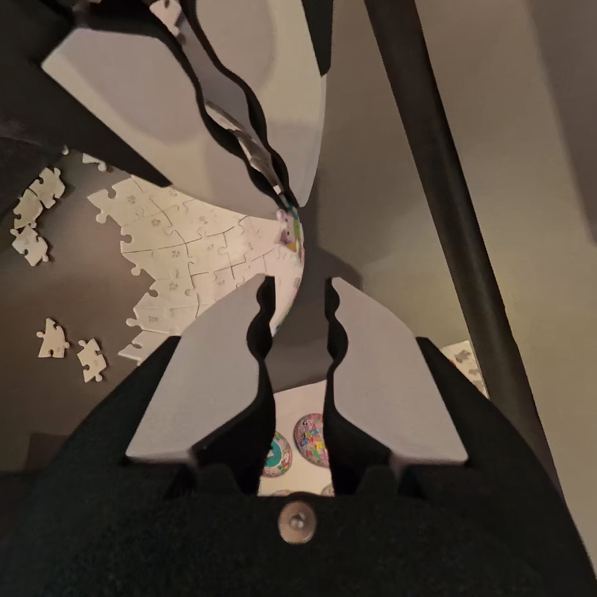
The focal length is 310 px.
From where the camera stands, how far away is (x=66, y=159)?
255 mm

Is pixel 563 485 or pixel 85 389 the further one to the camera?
pixel 85 389

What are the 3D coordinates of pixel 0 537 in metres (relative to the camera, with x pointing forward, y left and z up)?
(0.247, 0.238, -0.192)

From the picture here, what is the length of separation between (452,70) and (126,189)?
0.21m

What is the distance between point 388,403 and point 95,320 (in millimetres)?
281

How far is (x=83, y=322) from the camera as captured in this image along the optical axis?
0.907 ft

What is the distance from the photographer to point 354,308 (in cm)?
10.5

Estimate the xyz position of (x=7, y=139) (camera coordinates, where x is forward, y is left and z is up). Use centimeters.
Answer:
(23.5, 21.3, 11.6)

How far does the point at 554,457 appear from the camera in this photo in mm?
198

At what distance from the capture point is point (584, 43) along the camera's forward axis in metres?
0.17

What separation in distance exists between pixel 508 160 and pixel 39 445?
46.6 centimetres

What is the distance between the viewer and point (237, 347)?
88 mm

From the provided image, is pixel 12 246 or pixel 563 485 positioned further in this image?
pixel 12 246

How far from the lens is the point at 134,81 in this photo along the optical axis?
82 mm

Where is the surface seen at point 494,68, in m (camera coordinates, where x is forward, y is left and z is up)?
(0.176, -0.109, 0.127)

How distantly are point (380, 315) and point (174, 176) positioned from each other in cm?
8.2

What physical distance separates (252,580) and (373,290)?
0.602ft

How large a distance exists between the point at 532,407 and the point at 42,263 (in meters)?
0.40

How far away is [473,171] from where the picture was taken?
0.610 feet

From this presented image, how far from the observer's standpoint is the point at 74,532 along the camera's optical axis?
0.05 meters
